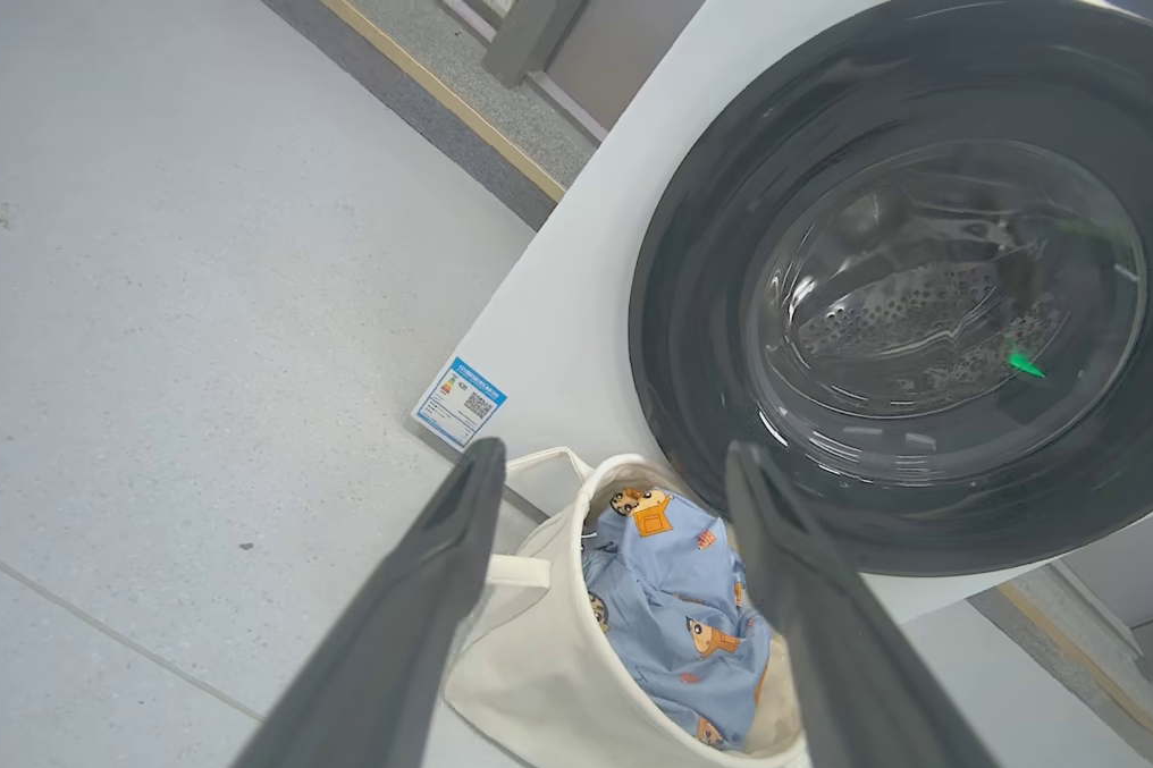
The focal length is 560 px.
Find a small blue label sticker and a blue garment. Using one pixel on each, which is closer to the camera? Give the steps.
Small blue label sticker: at (462, 401), depth ≈ 59.8 cm
Blue garment: at (684, 627), depth ≈ 46.9 cm
Comparison: 46.9 < 59.8
Answer: blue garment
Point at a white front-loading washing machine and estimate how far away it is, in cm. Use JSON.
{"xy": [936, 253], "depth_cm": 45.0}
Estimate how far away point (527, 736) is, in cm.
47.6
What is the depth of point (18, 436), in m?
0.402
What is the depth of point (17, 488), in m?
0.384
